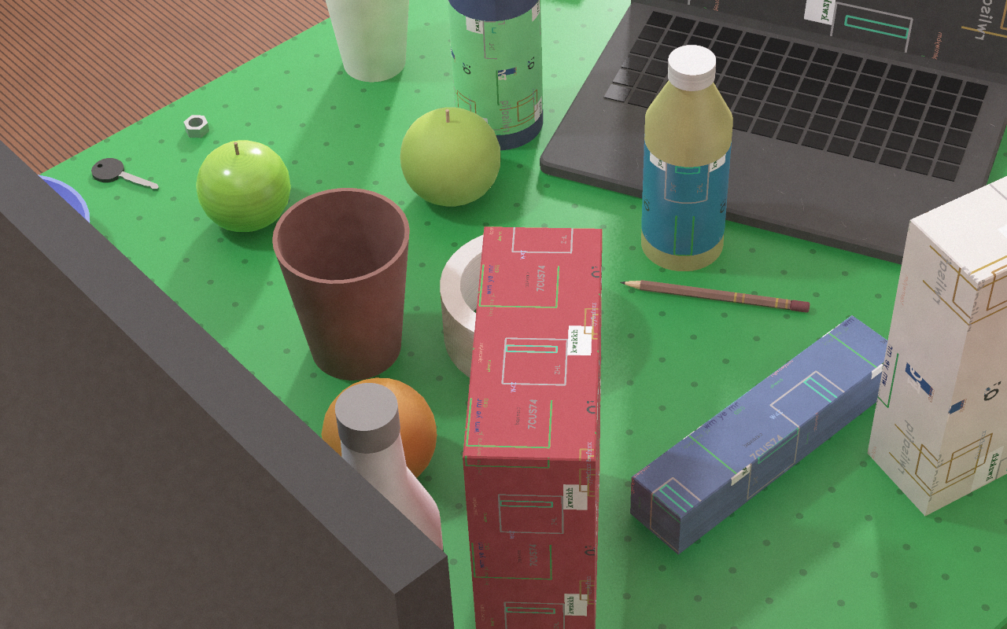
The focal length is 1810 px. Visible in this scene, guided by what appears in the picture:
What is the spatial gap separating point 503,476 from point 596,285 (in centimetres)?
12.4

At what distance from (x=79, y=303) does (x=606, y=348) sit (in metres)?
0.613

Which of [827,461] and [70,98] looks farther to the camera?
[70,98]

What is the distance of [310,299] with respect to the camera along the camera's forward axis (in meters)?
1.117

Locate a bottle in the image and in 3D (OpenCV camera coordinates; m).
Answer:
[686, 165], at (0.118, -0.096, 1.168)

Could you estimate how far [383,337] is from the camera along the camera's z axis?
115.6 cm

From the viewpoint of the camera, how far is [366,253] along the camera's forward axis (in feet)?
3.879

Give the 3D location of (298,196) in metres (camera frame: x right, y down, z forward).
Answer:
(-0.148, -0.085, 1.303)

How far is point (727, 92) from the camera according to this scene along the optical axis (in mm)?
1349

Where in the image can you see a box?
(535, 429)

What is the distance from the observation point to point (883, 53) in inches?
53.89

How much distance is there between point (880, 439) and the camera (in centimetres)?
110.2

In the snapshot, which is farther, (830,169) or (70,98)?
(70,98)

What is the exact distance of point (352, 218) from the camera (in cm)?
116.6

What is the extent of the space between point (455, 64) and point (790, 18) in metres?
0.272

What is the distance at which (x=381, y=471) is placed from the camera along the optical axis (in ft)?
2.870

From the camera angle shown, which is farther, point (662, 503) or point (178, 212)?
point (178, 212)

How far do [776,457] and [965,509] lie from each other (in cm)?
11.8

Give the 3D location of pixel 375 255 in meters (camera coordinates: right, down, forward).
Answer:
(-0.083, -0.038, 1.180)
